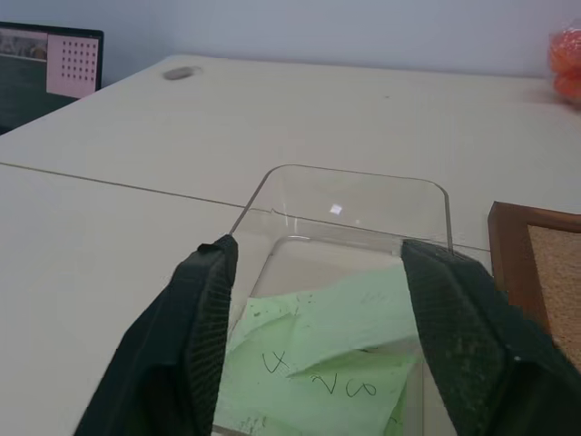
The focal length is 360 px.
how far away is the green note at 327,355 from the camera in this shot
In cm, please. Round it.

17

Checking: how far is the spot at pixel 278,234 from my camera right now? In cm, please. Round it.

25

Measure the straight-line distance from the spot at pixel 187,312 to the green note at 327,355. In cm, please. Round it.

12

